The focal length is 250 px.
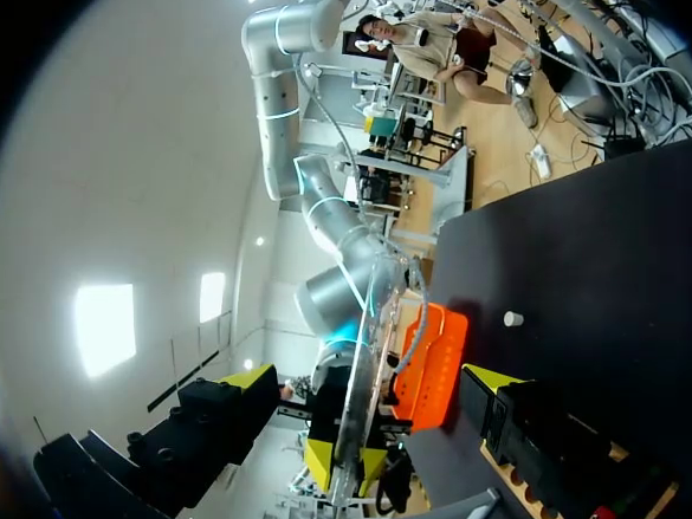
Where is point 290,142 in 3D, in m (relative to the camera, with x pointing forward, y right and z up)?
(0.546, -0.136, 0.281)

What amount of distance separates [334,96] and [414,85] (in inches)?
85.99

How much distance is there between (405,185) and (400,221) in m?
0.697

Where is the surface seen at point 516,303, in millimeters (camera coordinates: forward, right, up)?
(322, 264, -65)

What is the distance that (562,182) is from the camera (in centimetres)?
24.0

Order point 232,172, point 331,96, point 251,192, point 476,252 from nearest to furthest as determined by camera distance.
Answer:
point 476,252 < point 232,172 < point 251,192 < point 331,96

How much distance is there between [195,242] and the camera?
244.1 centimetres

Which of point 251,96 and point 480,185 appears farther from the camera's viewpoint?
point 251,96

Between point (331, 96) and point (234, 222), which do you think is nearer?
point (234, 222)

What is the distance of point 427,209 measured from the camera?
3119 mm

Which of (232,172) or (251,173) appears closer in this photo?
(232,172)

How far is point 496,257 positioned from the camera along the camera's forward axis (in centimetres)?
40.3

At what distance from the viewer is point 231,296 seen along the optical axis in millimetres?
3604

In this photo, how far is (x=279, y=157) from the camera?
0.564 metres

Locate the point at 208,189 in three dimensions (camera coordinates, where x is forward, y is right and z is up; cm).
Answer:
(251.8, -159.1, 82.2)

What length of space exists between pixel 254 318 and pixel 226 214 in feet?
7.564

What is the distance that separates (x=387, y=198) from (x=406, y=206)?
1.228 feet

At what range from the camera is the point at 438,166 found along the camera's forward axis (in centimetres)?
289.8

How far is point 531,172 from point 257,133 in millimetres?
3698

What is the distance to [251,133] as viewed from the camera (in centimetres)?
321.2

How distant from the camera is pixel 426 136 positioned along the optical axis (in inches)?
90.57

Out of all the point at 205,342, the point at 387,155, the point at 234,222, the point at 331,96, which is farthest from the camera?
the point at 331,96

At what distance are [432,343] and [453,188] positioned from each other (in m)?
2.060
